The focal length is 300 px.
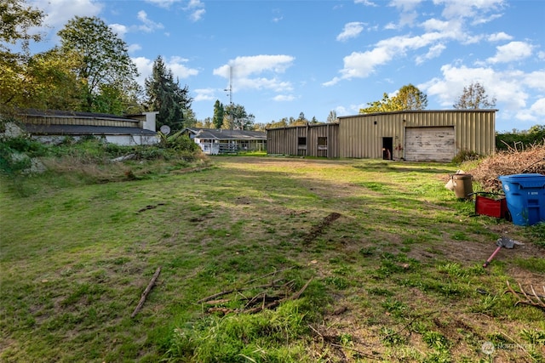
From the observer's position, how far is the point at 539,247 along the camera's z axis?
4246 mm

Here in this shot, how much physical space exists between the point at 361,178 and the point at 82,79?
3222 cm

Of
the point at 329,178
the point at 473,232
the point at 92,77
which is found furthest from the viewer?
the point at 92,77

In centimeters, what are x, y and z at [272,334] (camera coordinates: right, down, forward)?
(0, 121, 235)

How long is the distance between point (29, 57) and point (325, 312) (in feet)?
69.5

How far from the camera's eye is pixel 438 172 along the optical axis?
42.1 ft

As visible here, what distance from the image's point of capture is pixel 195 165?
16094 millimetres

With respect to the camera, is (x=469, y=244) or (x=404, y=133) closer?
(x=469, y=244)

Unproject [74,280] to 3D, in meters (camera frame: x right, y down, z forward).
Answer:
(-2.23, 1.11, 3.35)

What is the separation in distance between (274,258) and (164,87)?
129ft

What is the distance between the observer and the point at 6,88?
15805 millimetres

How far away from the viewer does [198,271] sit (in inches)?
138

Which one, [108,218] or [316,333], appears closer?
[316,333]

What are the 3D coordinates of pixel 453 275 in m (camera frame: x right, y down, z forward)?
(2.05, 1.06, 3.36)

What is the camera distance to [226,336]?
7.39 feet

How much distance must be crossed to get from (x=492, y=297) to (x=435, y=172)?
38.0 feet

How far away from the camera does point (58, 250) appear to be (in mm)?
4215

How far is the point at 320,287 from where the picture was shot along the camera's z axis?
3082 millimetres

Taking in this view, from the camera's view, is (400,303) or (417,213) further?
(417,213)

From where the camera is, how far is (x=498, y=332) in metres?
2.37

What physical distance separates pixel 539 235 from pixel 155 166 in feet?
46.5

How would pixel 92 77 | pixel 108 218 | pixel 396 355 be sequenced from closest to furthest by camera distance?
pixel 396 355 < pixel 108 218 < pixel 92 77

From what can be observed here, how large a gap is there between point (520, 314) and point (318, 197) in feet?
17.4
